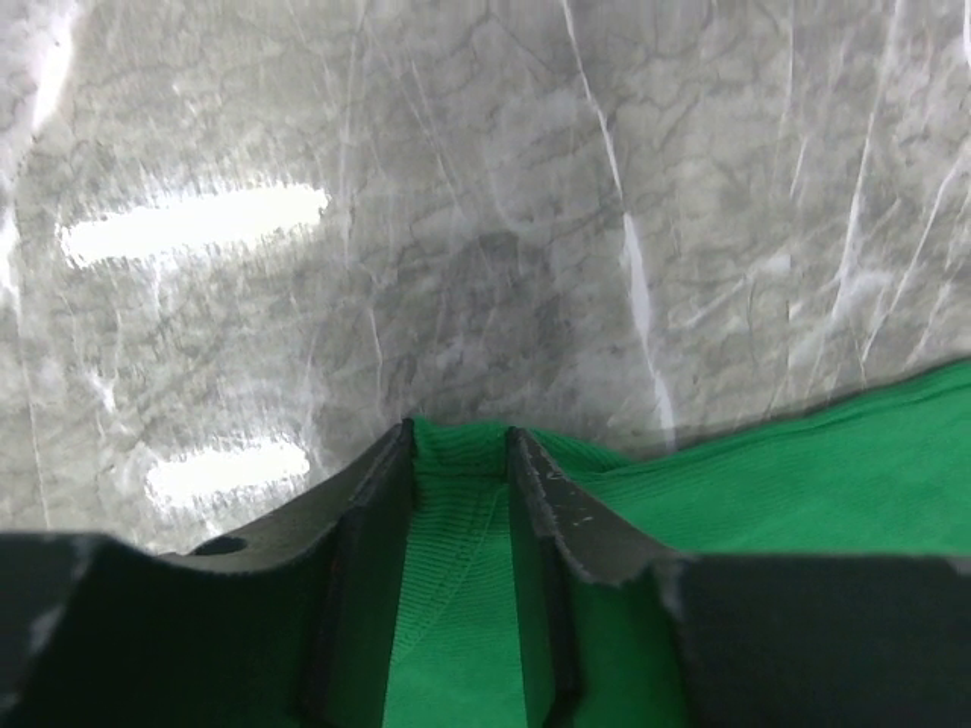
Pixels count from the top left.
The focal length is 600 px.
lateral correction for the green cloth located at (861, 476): Right
